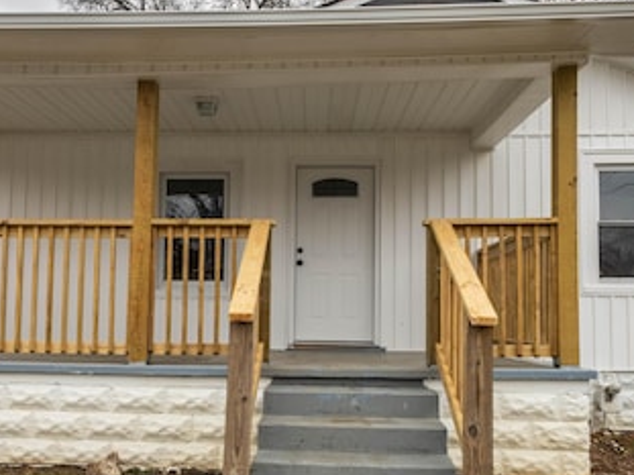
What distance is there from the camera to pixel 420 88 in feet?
16.8

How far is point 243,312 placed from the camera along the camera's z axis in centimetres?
316

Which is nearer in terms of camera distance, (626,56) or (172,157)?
(626,56)

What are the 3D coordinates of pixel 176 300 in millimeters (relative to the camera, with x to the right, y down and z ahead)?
(-1413, 635, 5987)

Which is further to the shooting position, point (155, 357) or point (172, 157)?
point (172, 157)

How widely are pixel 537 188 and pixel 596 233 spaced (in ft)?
2.26

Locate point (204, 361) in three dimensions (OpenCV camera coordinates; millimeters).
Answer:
(-829, 915, 4390)

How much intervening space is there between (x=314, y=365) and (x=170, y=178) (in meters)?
2.90

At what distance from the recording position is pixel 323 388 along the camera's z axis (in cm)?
405

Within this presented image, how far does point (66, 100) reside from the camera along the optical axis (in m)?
5.31

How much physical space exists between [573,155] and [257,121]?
2.95 metres

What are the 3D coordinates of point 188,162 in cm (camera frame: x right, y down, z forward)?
(-133, -77, 626)

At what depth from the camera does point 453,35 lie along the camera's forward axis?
4041 mm

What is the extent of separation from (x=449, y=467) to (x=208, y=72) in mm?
3007

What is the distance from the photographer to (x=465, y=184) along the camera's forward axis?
20.5 feet

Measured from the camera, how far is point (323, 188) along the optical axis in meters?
6.33

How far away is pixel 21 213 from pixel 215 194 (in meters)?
2.04

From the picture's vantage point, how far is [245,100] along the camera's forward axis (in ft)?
17.8

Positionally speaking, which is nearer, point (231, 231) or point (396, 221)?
point (231, 231)

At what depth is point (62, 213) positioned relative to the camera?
6.23m

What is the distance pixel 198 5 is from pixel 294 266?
11803mm
